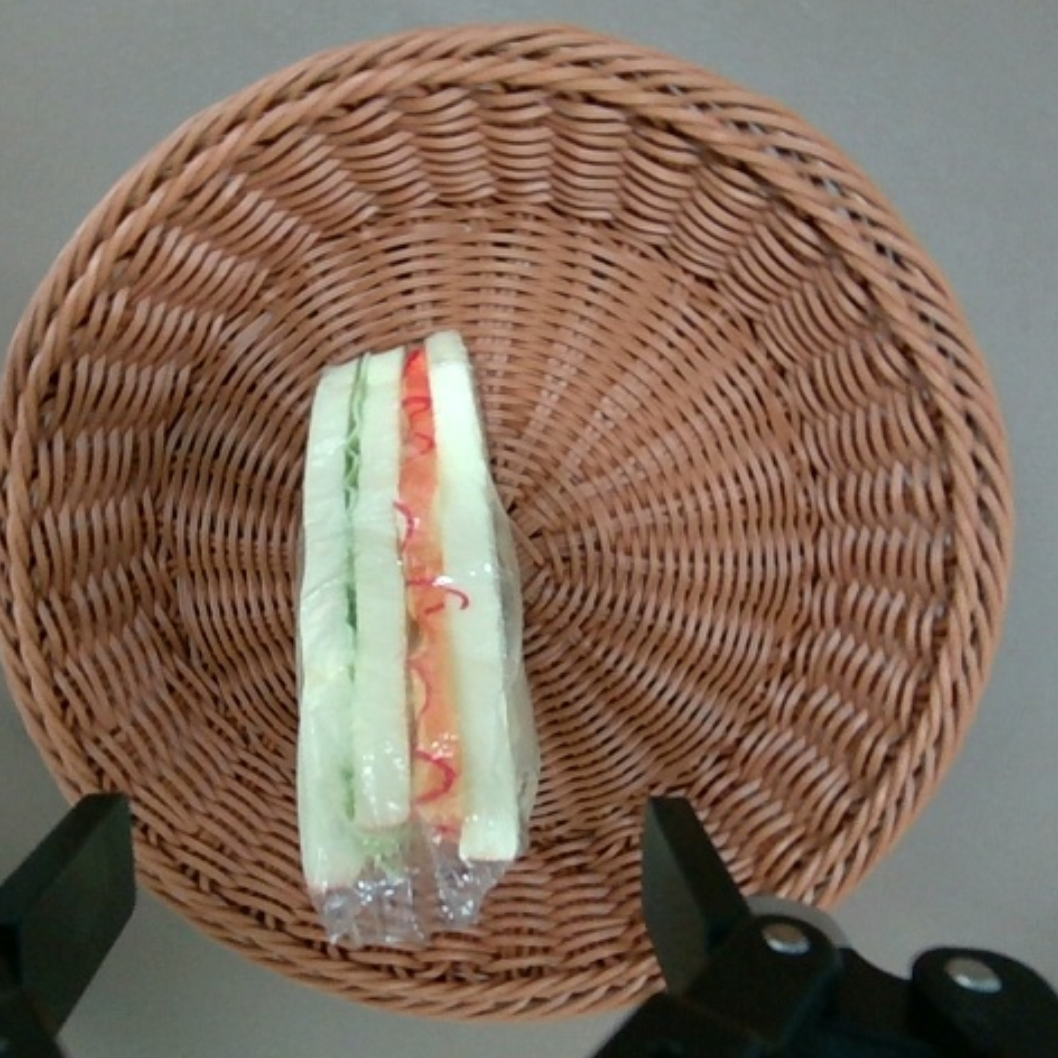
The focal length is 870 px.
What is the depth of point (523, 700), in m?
0.231
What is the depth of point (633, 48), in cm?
21.7
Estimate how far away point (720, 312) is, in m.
0.271
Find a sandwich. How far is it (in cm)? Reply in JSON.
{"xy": [409, 633], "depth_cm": 21.0}
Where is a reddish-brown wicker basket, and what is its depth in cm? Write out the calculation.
Location: (812, 388)
Edges: (35, 741), (951, 298)
Apparent span = sqrt((951 - 35)^2 + (741 - 298)^2) = 1017 px
Physical span ≈ 29.0 cm
Depth = focal length * physical span / apparent span = 870 * 29.0 / 1017 = 24.8 cm
